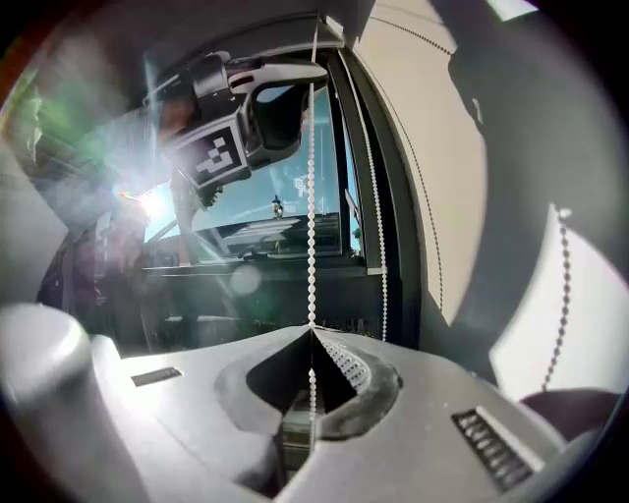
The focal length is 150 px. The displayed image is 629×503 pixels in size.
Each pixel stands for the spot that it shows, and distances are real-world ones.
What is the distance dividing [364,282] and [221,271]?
24.8cm

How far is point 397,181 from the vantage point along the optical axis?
0.650 feet

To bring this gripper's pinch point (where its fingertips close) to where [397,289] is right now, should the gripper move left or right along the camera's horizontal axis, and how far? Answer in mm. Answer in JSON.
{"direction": "right", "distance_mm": 129}

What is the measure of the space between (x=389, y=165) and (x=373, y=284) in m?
0.19

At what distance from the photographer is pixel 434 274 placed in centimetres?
15.4

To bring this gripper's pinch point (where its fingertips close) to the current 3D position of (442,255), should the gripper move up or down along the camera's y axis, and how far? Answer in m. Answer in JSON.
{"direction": "up", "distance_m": 0.049}

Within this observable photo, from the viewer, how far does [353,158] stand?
23.9 centimetres

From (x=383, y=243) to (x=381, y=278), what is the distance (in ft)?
0.19

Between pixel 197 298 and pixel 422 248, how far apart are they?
405 mm

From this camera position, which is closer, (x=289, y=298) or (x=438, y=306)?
(x=438, y=306)

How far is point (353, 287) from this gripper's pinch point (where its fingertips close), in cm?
14.1

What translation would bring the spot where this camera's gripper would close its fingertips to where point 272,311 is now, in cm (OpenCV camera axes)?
(-6.3, 4.6, 12.5)

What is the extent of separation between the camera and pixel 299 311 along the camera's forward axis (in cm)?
23.0

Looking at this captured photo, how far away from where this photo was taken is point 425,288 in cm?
17.4

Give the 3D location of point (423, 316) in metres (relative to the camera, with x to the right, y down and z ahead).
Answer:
(0.154, 0.092, 0.174)

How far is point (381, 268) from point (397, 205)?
9.8 centimetres

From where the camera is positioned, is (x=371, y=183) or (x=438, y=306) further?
(x=371, y=183)

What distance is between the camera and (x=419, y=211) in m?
0.18

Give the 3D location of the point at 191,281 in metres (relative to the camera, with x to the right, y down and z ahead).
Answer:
(-0.248, 0.058, 0.244)

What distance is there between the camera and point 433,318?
150mm

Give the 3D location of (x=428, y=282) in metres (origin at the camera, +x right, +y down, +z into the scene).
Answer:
(0.151, 0.040, 0.166)

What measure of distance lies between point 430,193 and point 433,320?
0.531 ft

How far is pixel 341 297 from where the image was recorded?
23.3 centimetres

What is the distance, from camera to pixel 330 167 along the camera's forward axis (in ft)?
1.68

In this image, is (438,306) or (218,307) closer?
(438,306)
